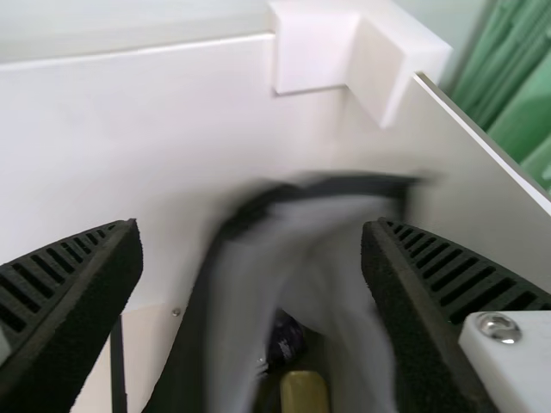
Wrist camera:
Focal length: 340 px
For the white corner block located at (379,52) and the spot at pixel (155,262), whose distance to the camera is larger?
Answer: the spot at pixel (155,262)
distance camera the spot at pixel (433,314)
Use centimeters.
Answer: 7 cm
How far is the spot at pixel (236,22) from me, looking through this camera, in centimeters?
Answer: 37 cm
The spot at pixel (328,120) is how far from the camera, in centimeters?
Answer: 33 cm
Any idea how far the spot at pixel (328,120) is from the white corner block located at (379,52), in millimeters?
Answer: 117 mm
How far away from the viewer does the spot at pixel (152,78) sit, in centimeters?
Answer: 25 cm
